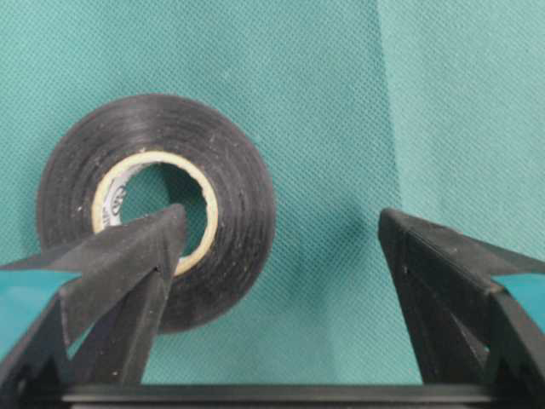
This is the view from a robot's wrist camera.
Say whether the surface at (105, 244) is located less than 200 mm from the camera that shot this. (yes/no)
Yes.

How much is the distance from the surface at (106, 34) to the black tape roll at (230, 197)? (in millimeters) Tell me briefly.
Looks like 69 mm.

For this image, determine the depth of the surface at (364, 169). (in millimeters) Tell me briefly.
Somewhere near 174 mm.

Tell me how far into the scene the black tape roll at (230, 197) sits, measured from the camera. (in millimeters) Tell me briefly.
157 mm or so.

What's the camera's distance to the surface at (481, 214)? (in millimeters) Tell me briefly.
Depth: 174 mm.

